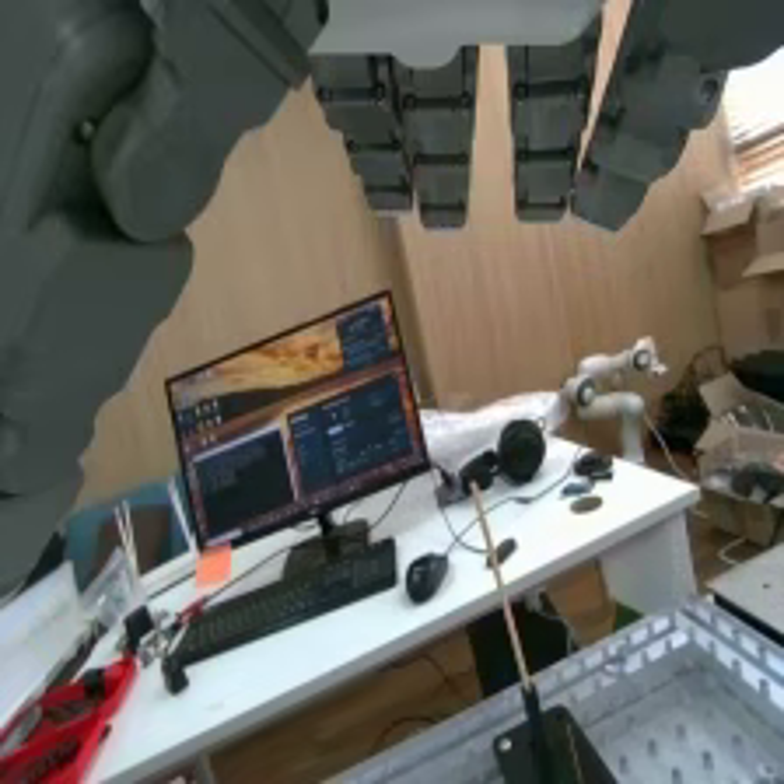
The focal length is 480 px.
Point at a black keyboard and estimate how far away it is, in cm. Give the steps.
Position in the image: (274, 607)
Opposite edges: (180, 644), (395, 561)
Apparent size = √((395 - 180)² + (644 - 561)²) = 230 px
True size ≈ 41.8 cm
Distance = focal length × true size / apparent size = 480 × 41.8 / 230 = 87.2 cm
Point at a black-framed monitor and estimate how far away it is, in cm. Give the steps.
Position in the image: (316, 418)
Opposite edges: (184, 461), (416, 409)
Apparent size = √((416 - 184)² + (461 - 409)²) = 238 px
True size ≈ 51.5 cm
Distance = focal length × true size / apparent size = 480 × 51.5 / 238 = 103.9 cm
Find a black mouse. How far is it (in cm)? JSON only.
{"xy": [425, 575], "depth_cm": 77.7}
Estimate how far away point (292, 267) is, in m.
2.649
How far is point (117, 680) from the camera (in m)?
0.832
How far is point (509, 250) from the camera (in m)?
2.586
